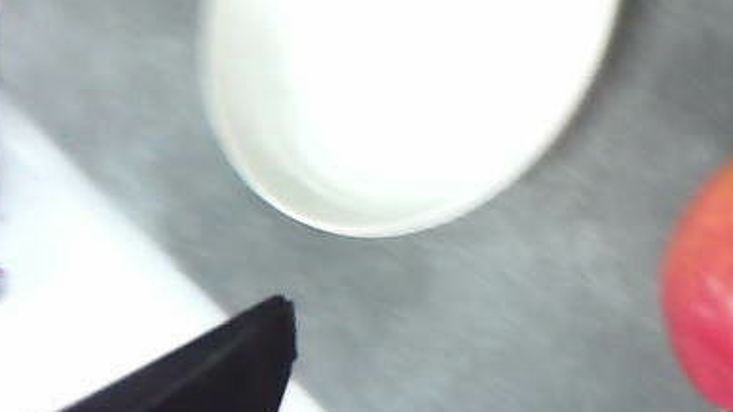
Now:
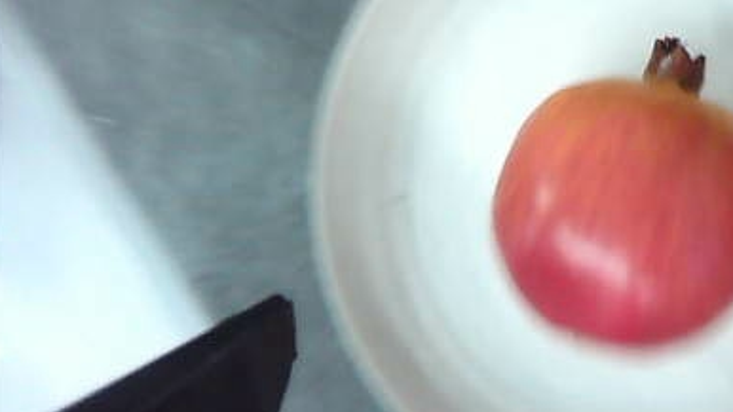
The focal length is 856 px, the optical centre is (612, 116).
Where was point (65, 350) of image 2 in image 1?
[74, 337]
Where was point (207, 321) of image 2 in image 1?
[171, 255]
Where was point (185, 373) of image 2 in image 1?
on the gripper
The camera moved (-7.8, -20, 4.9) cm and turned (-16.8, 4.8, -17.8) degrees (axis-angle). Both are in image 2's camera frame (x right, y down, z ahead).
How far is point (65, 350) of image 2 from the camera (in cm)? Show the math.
In image 1: (74, 337)
Lens distortion: small
Corrected for the turn = (74, 337) rotated by (16.8, -4.8, 17.8) degrees = (-34, -104)
Shift in y = -104 - 350 = -454 px
Pixels from centre = -104 - 116 = -220 px
Depth = (focal length * move down - pixels from centre * move ahead) / shift = (856 * (-20) - (-220) * 4.9) / (-454) = (-17120 - (-1078)) / (-454) = -16042 / (-454) = 35.3 cm
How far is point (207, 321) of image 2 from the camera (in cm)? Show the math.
In image 1: (171, 255)
Lens distortion: small
Corrected for the turn = (171, 255) rotated by (16.8, -4.8, 17.8) degrees = (84, -157)
Shift in y = -157 - 321 = -478 px
Pixels from centre = -157 - 116 = -273 px
Depth = (focal length * move down - pixels from centre * move ahead) / shift = (856 * (-20) - (-273) * 4.9) / (-478) = (-17120 - (-1337.7)) / (-478) = -15782.3 / (-478) = 33.0 cm
